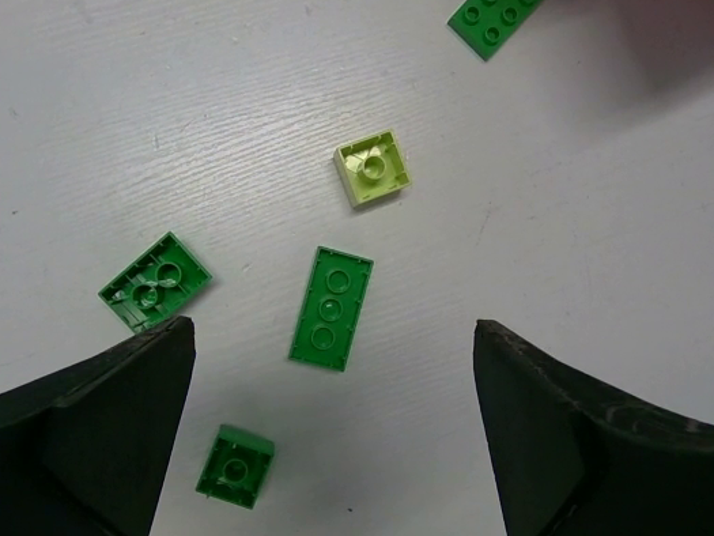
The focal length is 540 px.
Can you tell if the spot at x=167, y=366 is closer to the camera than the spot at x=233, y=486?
yes
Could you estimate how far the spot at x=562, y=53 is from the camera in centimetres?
32.3 centimeters
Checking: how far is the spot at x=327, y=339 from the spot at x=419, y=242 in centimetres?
7.7 centimeters
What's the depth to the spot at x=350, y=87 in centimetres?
30.3 centimeters
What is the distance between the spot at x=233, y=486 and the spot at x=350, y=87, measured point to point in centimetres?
22.7 centimeters
